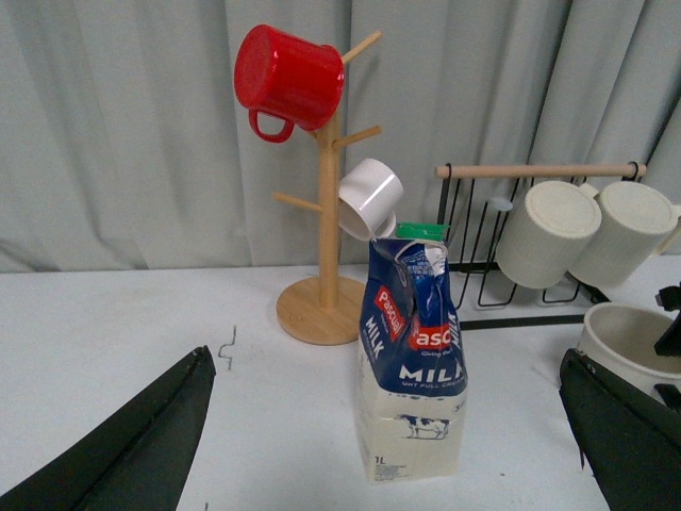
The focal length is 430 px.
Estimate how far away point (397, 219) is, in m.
0.564
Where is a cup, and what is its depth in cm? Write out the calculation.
Pixel: (289, 79)
Edges: (234, 72), (336, 106)
Span in the image = √((336 − 234)² + (106 − 72)²) = 108 px
Physical span ≈ 9.2 cm
Depth = focal length × physical span / span in the image = 430 × 9.2 / 108 = 36.6 cm
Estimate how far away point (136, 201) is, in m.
0.523
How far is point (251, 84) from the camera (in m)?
0.346
